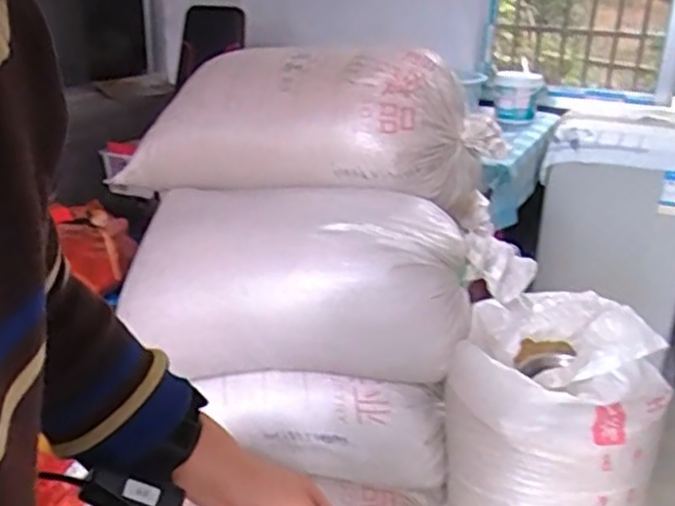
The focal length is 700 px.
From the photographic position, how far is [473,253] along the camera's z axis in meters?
1.337

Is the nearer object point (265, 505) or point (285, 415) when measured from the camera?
point (265, 505)

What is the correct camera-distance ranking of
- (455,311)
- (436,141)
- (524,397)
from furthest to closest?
(436,141), (455,311), (524,397)

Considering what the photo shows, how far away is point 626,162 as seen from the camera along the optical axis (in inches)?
80.21

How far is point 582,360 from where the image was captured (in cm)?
117.8

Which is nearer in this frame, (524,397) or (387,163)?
(524,397)

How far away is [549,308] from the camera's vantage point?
1.343m

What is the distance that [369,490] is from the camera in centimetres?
137.5

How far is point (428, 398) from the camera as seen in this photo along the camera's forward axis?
1.381m

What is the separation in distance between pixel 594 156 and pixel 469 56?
0.690 meters

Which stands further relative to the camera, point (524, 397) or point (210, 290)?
point (210, 290)

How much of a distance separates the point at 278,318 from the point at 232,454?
29.48 inches

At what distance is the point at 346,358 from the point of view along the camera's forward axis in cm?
128.1

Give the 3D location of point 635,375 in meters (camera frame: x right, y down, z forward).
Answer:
(0.482, 0.198, 1.133)

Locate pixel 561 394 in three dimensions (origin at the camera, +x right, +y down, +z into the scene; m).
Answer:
(0.355, 0.224, 1.106)

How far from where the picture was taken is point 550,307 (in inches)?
52.88

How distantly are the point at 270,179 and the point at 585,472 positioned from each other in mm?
808

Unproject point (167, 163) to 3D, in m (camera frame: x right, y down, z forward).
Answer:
(-0.369, -0.194, 1.515)

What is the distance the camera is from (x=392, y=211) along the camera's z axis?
1331mm

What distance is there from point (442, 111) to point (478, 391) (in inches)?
22.74

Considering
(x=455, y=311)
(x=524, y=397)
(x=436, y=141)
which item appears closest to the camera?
(x=524, y=397)

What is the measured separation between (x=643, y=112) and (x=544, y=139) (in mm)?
415

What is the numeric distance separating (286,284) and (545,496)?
578 millimetres
